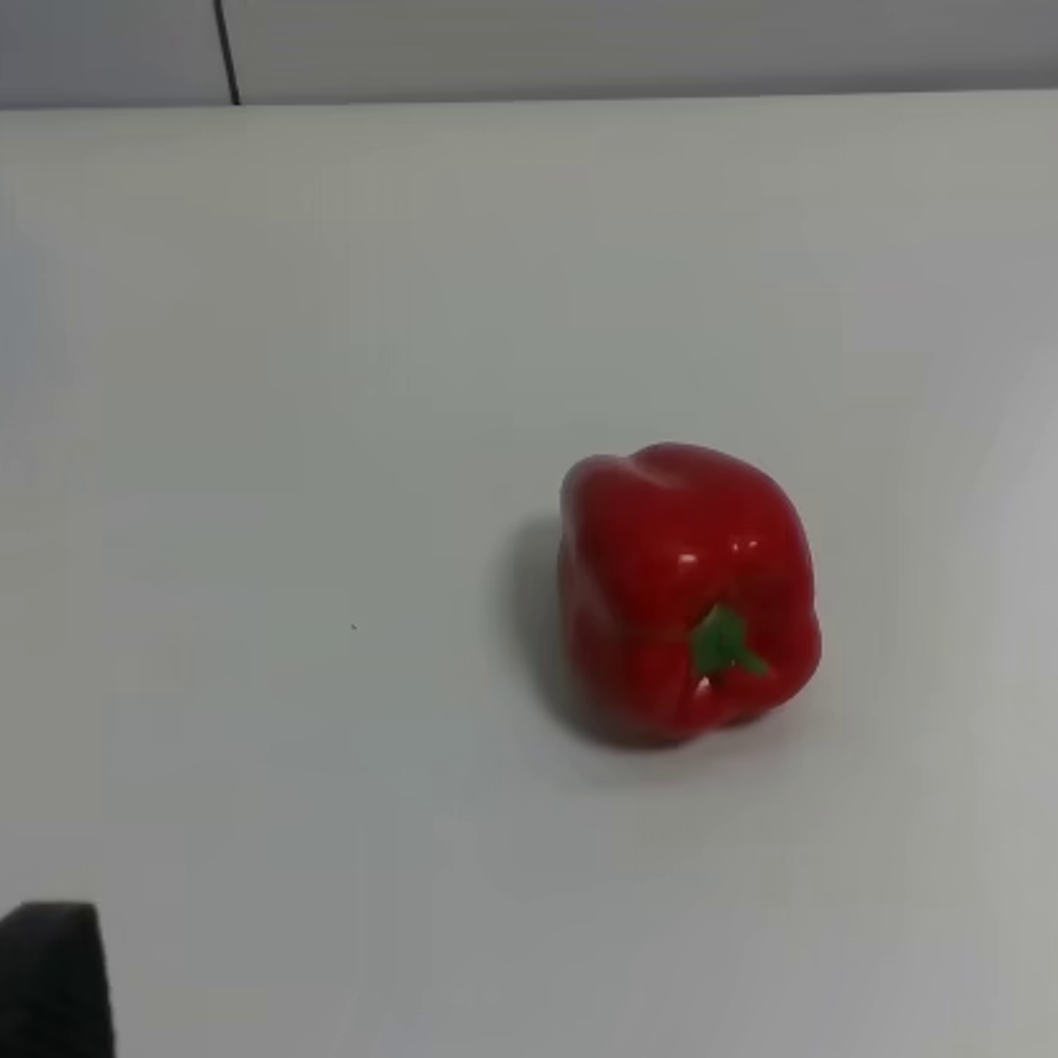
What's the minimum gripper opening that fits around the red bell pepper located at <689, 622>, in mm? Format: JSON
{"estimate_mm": 74}
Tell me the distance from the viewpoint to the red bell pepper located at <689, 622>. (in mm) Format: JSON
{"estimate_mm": 436}
